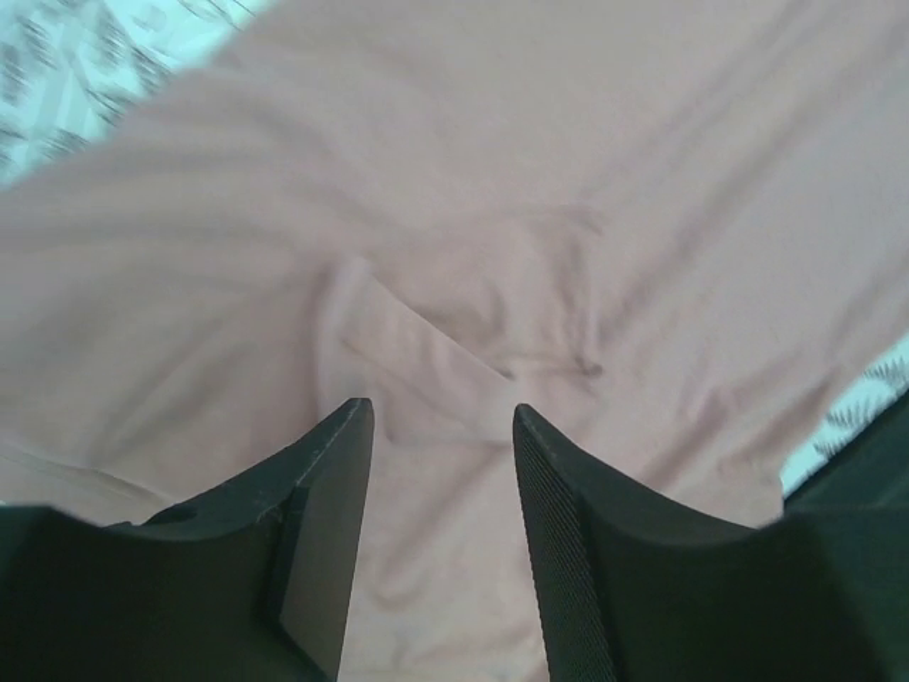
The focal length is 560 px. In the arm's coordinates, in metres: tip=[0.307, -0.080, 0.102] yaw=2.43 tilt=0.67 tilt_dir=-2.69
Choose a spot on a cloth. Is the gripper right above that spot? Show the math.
Cloth: pixel (452, 212)
Going straight down, the gripper lands at: (377, 334)
Gap right in the image ≈ 0.032 m
Gap up in the image ≈ 0.049 m
Image right, in the arm's axes = (cos(yaw), sin(yaw)) = (cos(2.43), sin(2.43)) = (-0.757, 0.653)
Image up, in the arm's axes = (-sin(yaw), cos(yaw)) = (-0.653, -0.757)
Move = gap right · image right + gap up · image up = 0.032 · (-0.757, 0.653) + 0.049 · (-0.653, -0.757) = (-0.056, -0.016) m
Target = tip + move = (0.307, -0.080) + (-0.056, -0.016) = (0.251, -0.096) m
Length of the move = √((-0.056)² + (-0.016)²) = 0.058 m
Lined up (within 0.02 m)? 0.058 ≥ 0.02, so no
